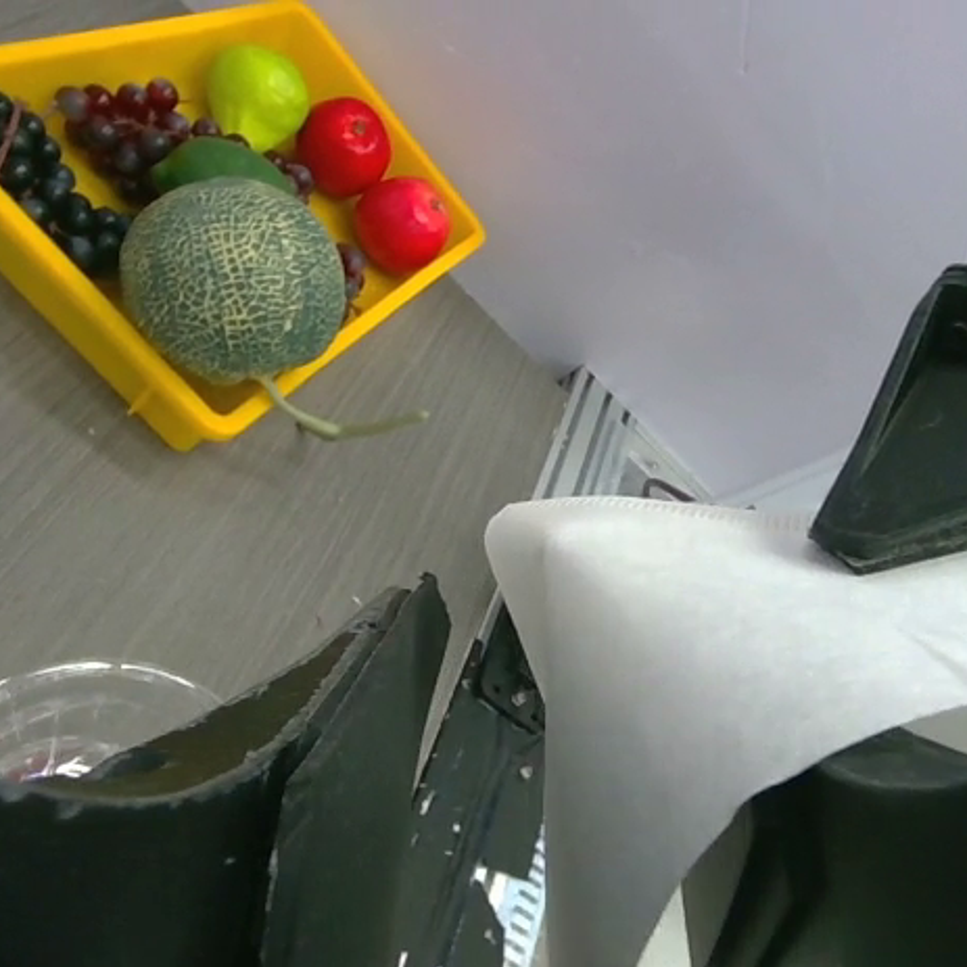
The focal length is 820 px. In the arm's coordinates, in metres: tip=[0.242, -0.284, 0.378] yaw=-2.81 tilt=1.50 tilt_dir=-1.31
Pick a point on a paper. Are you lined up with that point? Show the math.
Paper: pixel (679, 656)
Spot straight below the gripper: (7, 874)
Gap right in the picture ≈ -0.006 m, ignoring height (the point only appears right of the landing spot because of the viewpoint)
Gap up in the picture ≈ -0.022 m, ignoring height (the point only appears above the landing spot because of the viewpoint)
Picture right, in the arm's axes = (cos(yaw), sin(yaw)) = (cos(-2.81), sin(-2.81)) = (-0.946, -0.326)
Picture up, in the arm's axes = (-sin(yaw), cos(yaw)) = (0.326, -0.946)
Move = gap right * picture right + gap up * picture up = -0.006 * (-0.946, -0.326) + (-0.022) * (0.326, -0.946) = (-0.001, 0.023) m
Goal = tip + move = (0.242, -0.284) + (-0.001, 0.023) = (0.241, -0.261) m
Distance to move = sqrt((-0.001)^2 + 0.023^2) = 0.023 m
Lined up (within 0.02 m)? 0.023 >= 0.02, so no
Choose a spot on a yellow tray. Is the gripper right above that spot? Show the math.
Yellow tray: pixel (189, 412)
Spot straight below the gripper: (7, 874)
Gap right in the picture ≈ 0.000 m
Gap up in the picture ≈ 0.231 m
Picture right, in the arm's axes = (cos(yaw), sin(yaw)) = (cos(-2.81), sin(-2.81)) = (-0.946, -0.326)
Picture up, in the arm's axes = (-sin(yaw), cos(yaw)) = (0.326, -0.946)
Move = gap right * picture right + gap up * picture up = 0.000 * (-0.946, -0.326) + 0.231 * (0.326, -0.946) = (0.075, -0.219) m
Goal = tip + move = (0.242, -0.284) + (0.075, -0.219) = (0.317, -0.503) m
Distance to move = sqrt(0.075^2 + (-0.219)^2) = 0.231 m
Lined up (within 0.02 m)? 0.231 >= 0.02, so no
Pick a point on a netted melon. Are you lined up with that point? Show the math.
Netted melon: pixel (230, 266)
Spot straight below the gripper: (7, 874)
Gap right in the picture ≈ -0.020 m, ignoring height (the point only appears right of the landing spot because of the viewpoint)
Gap up in the picture ≈ 0.270 m
Picture right, in the arm's axes = (cos(yaw), sin(yaw)) = (cos(-2.81), sin(-2.81)) = (-0.946, -0.326)
Picture up, in the arm's axes = (-sin(yaw), cos(yaw)) = (0.326, -0.946)
Move = gap right * picture right + gap up * picture up = -0.020 * (-0.946, -0.326) + 0.270 * (0.326, -0.946) = (0.107, -0.249) m
Goal = tip + move = (0.242, -0.284) + (0.107, -0.249) = (0.349, -0.533) m
Distance to move = sqrt(0.107^2 + (-0.249)^2) = 0.271 m
Lined up (within 0.02 m)? 0.271 >= 0.02, so no
